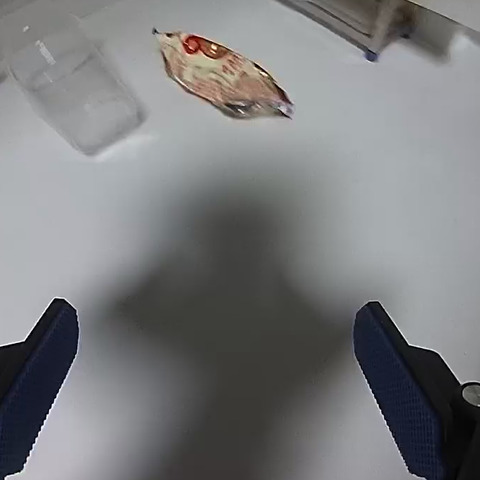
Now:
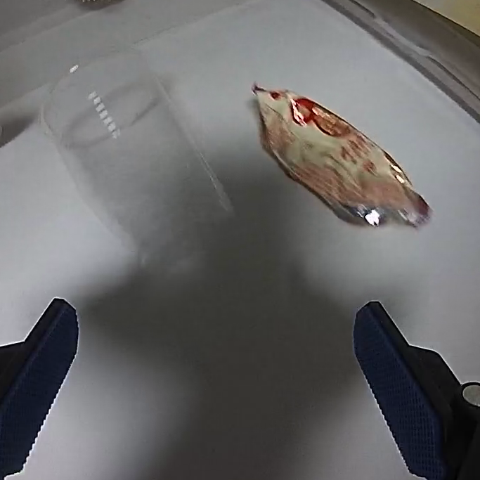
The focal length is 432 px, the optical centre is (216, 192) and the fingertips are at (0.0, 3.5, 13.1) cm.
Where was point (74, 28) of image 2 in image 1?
[29, 10]
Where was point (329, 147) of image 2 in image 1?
[213, 66]
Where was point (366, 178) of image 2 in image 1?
[240, 82]
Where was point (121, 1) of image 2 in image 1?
out of view
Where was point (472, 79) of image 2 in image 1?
[347, 13]
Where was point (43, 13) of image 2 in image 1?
[6, 2]
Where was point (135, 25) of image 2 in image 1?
[75, 5]
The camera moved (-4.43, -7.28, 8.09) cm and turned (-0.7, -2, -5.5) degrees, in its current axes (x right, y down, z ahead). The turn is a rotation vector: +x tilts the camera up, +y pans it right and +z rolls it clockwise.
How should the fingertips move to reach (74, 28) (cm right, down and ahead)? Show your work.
In image 1: (29, 10)
Lens distortion: too large to triangulate
Depth by eye ≈ 25.6 cm
Right of the camera ≈ -9.2 cm
Down from the camera ≈ -10.6 cm
From the fingertips = (right, down, depth) - fingertips = (-9.2, -10.6, 25.6) - (0.0, 3.5, 13.1) = (-9.2, -14.1, 12.5) cm
Between the fingers? no
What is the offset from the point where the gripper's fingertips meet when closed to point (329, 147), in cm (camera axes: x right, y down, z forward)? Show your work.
In image 1: (213, 66)
Lens distortion: small
Corrected for the turn = (213, 66) rotated by (0.7, 2, 5.5) degrees = (240, 61)
Disparity in x = 240 - 329 = -89 px
Pixels from centre = 240 - 216 = 24 px
Depth = (focal length × move right - pixels from centre × move ahead) / disparity = (432 × (-4.43) - 24 × 8.09) / (-89) = (-1913.76 - 194.16) / (-89) = -2107.92 / (-89) = 23.7 cm
Right of the camera = (x - centre x) × depth / focal length = (329 - 216) × 23.7 / 432 = 6.2 cm
Down from the camera = (y - centre y) × depth / focal length = (147 - 192) × 23.7 / 432 = -2.5 cm
From the fingertips = (right, down, depth) - fingertips = (6.2, -2.5, 23.7) - (0.0, 3.5, 13.1) = (6.2, -6.0, 10.6) cm
Between the fingers? no
